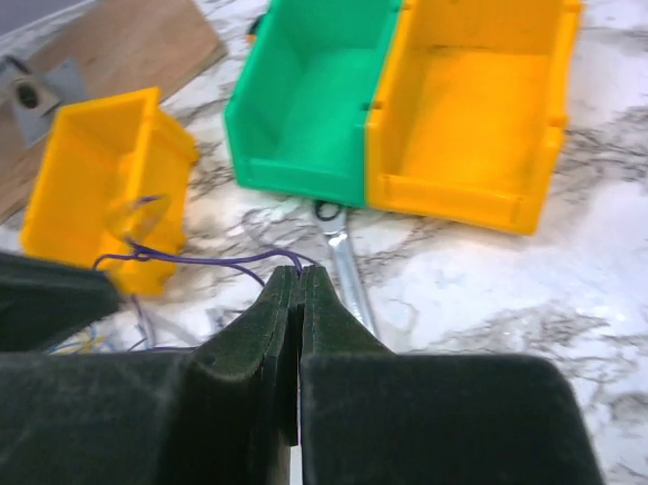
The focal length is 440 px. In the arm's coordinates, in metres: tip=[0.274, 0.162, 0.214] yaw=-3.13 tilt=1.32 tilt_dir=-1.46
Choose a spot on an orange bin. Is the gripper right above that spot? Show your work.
Orange bin: at (467, 122)
Where the gripper would land: (404, 352)
Offset right in the picture: about 0.070 m
Offset up in the picture: about 0.180 m
Picture right, in the arm's axes = (cos(yaw), sin(yaw)) = (cos(-3.13), sin(-3.13)) = (-1.000, -0.012)
Picture up, in the arm's axes = (-sin(yaw), cos(yaw)) = (0.012, -1.000)
Move = offset right * picture right + offset up * picture up = 0.070 * (-1.000, -0.012) + 0.180 * (0.012, -1.000) = (-0.068, -0.181) m
New position = tip + move = (0.274, 0.162) + (-0.068, -0.181) = (0.206, -0.019) m
Length of the move = sqrt((-0.068)^2 + (-0.181)^2) = 0.193 m
Lined up (within 0.02 m)? 0.193 >= 0.02, so no
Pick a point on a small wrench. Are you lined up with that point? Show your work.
Small wrench: at (331, 215)
Where the gripper would land: (404, 352)
Offset right in the picture: about -0.051 m
Offset up in the picture: about 0.115 m
Picture right, in the arm's axes = (cos(yaw), sin(yaw)) = (cos(-3.13), sin(-3.13)) = (-1.000, -0.012)
Picture up, in the arm's axes = (-sin(yaw), cos(yaw)) = (0.012, -1.000)
Move = offset right * picture right + offset up * picture up = -0.051 * (-1.000, -0.012) + 0.115 * (0.012, -1.000) = (0.052, -0.114) m
New position = tip + move = (0.274, 0.162) + (0.052, -0.114) = (0.326, 0.048) m
Length of the move = sqrt(0.052^2 + (-0.114)^2) = 0.125 m
Lined up (within 0.02 m)? 0.125 >= 0.02, so no
